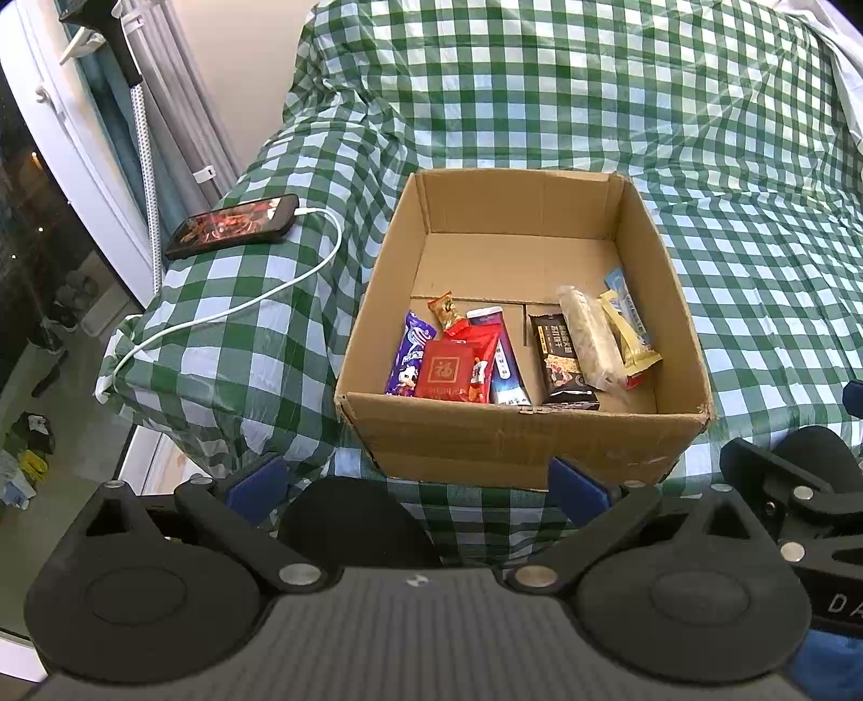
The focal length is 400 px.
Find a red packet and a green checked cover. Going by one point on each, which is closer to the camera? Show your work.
Red packet: at (447, 361), depth ≈ 37.7 cm
Green checked cover: at (711, 103), depth ≈ 51.4 cm
Compare the depths: 37.7 < 51.4
Answer: red packet
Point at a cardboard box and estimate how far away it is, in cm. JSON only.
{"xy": [492, 237], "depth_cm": 52.3}
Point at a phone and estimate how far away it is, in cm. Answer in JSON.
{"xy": [265, 220], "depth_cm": 38.6}
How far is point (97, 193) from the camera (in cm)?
72.1
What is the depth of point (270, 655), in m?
0.039
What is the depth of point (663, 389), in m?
0.322
